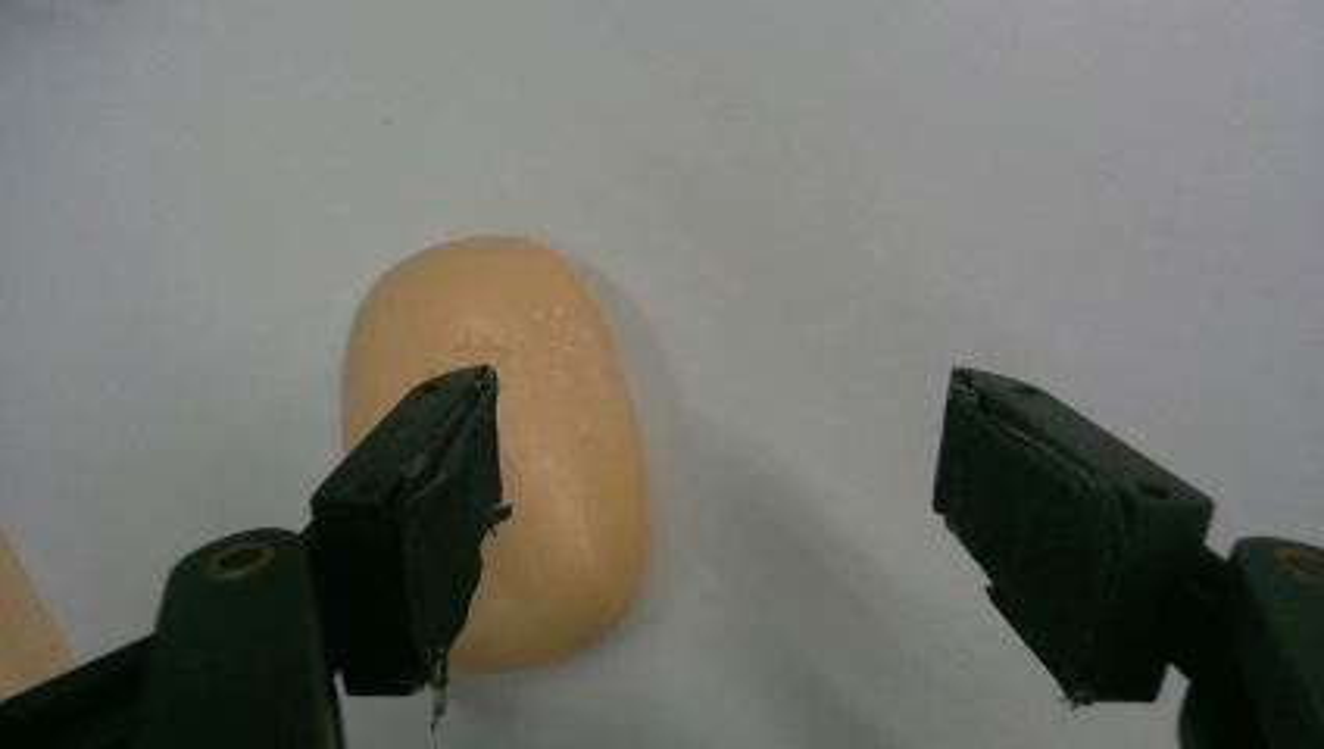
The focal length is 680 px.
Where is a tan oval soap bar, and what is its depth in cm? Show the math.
Position in the image: (485, 304)
Endpoints: (414, 256), (595, 633)
Size in pixels = √((595 - 414)² + (633 - 256)²) = 418 px
True size ≈ 8.9 cm
Depth = focal length · true size / size in pixels = 680 · 8.9 / 418 = 14.5 cm
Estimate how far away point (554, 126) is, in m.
0.19
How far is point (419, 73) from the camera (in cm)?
19.8
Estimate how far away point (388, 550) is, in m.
0.07
